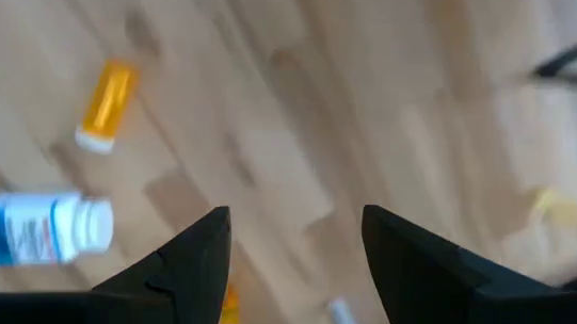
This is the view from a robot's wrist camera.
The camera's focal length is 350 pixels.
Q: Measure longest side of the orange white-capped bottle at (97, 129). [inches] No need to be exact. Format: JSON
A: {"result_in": 3}
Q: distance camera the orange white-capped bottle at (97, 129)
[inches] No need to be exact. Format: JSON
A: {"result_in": 10}
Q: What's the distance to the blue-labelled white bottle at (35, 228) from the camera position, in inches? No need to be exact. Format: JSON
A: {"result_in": 10}
